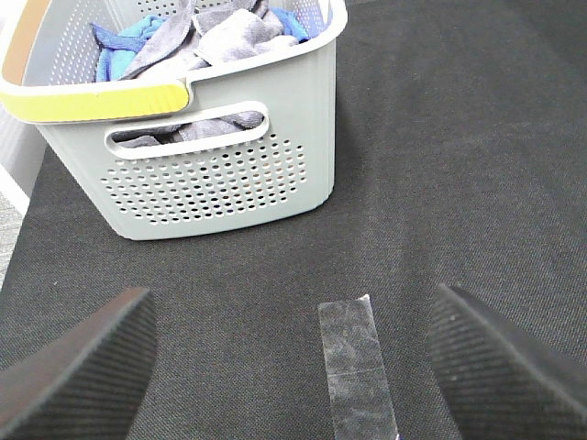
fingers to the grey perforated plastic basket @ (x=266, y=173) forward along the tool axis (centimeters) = 27.7
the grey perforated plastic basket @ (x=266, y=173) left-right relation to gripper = left
